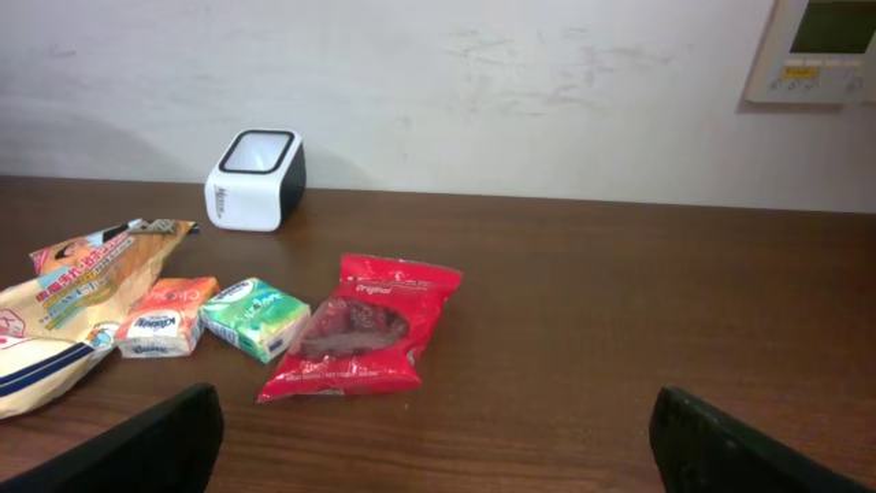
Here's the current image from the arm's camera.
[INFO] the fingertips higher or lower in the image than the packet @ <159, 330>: lower
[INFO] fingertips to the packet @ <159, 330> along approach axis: 20.2 cm
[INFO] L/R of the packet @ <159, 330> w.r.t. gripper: left
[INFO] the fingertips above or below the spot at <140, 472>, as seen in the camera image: above
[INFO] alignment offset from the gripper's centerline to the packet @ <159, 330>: left by 20.9 cm, down by 12.6 cm
